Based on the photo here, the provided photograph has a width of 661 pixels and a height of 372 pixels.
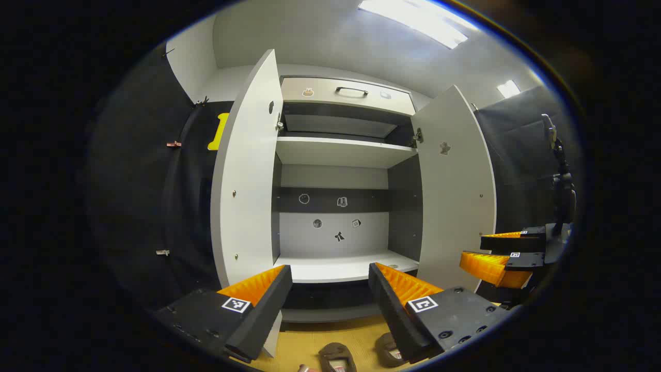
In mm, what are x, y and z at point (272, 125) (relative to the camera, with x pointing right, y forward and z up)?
(-152, 391, 192)

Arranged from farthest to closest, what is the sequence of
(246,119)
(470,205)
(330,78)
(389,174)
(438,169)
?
(389,174)
(330,78)
(438,169)
(470,205)
(246,119)

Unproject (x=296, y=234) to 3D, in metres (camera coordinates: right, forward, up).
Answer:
(-0.141, 0.663, -0.217)

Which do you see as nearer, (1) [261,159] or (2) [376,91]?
(1) [261,159]

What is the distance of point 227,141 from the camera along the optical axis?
0.558 ft

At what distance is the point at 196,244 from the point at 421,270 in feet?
3.676

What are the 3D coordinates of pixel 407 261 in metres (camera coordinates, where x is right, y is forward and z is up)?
(0.286, 0.505, -0.301)

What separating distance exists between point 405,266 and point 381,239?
25.9cm

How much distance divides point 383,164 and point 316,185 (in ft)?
1.041

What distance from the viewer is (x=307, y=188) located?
27.65 inches

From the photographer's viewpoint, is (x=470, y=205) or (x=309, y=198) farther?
(x=309, y=198)

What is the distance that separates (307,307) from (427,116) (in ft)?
2.874

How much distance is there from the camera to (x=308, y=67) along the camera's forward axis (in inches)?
54.05

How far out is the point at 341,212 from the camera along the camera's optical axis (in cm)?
70.5

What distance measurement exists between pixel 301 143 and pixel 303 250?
0.489 meters

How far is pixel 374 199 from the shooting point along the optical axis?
73.5 centimetres

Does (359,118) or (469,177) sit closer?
(469,177)

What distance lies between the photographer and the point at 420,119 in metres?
0.484

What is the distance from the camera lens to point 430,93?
1.577m

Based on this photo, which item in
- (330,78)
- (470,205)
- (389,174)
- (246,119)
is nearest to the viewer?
(246,119)

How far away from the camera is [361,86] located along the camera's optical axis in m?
0.549

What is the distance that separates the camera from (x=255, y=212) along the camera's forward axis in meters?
0.284

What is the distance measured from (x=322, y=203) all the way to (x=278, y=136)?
1.194 feet
